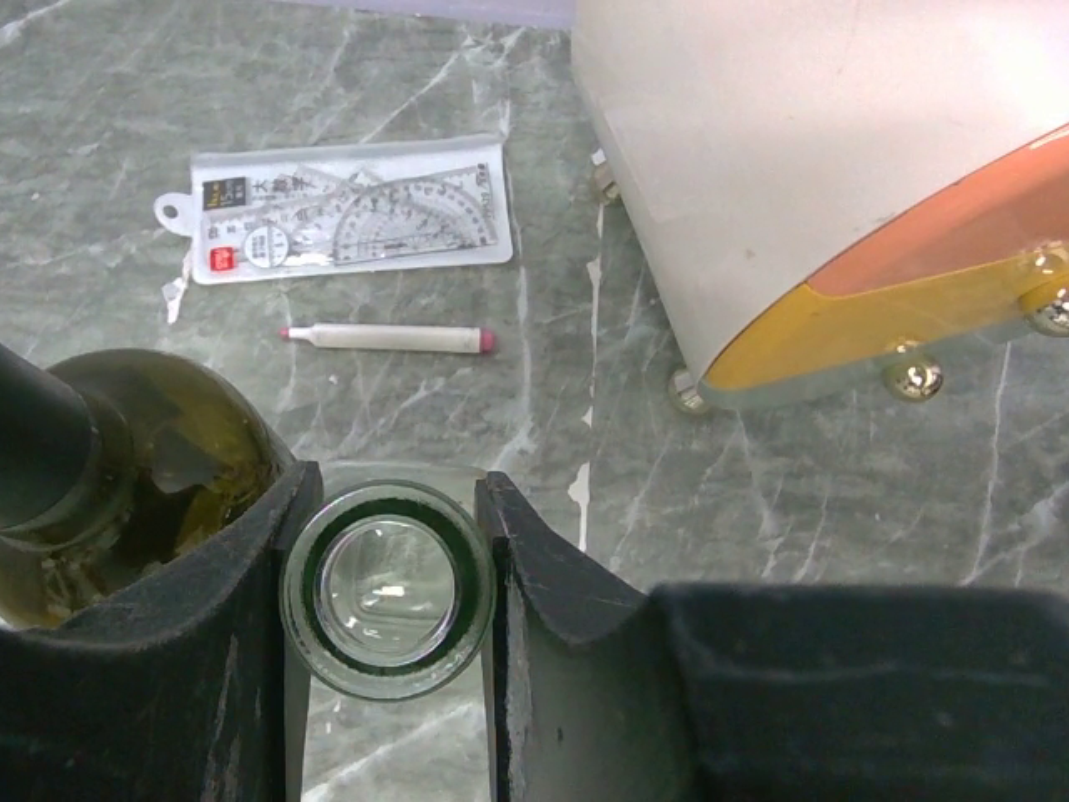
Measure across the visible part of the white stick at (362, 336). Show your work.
Physical size ≈ 11.2 cm
Edge pixels: (281, 333), (494, 341)
Size in pixels = √((494 - 281)² + (341 - 333)²) = 213 px
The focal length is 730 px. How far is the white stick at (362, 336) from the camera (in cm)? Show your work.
Distance from the camera = focal length · physical size / size in pixels = 730 · 11.2 / 213 = 38.4 cm
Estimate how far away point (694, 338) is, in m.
0.27
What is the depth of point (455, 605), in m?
0.11
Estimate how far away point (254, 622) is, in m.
0.09
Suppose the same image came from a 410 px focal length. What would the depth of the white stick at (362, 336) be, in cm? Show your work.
Distance from the camera = focal length · physical size / size in pixels = 410 · 11.2 / 213 = 21.6 cm
